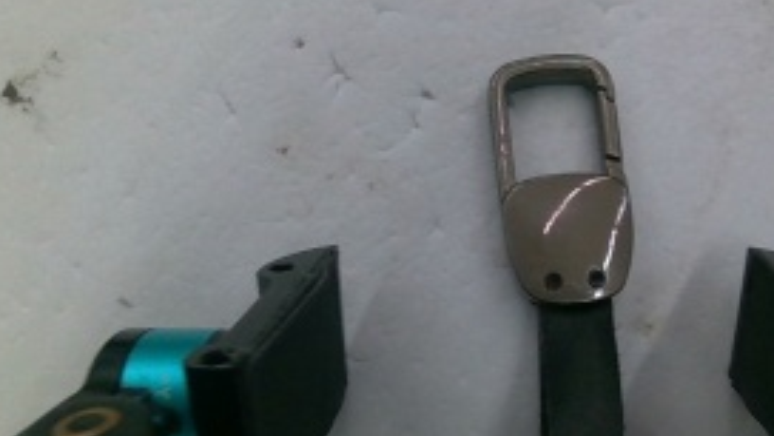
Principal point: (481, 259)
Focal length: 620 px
Operator: Find the carabiner clip in the camera frame (x right, y down, z forward) and report its coordinates in mm.
Robot: (14, -17, 109)
